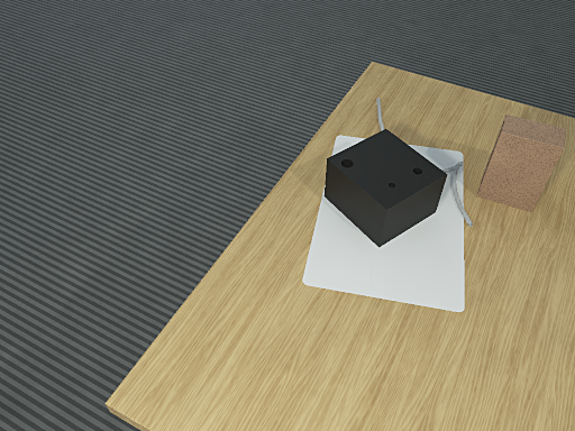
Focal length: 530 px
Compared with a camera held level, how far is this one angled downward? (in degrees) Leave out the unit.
48
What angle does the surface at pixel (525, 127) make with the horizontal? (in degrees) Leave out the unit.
0
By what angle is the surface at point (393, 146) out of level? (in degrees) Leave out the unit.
0
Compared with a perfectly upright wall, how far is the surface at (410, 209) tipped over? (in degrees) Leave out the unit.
0
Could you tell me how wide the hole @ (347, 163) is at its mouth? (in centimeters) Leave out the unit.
1.8
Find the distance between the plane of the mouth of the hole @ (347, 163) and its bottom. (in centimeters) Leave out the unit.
0.8
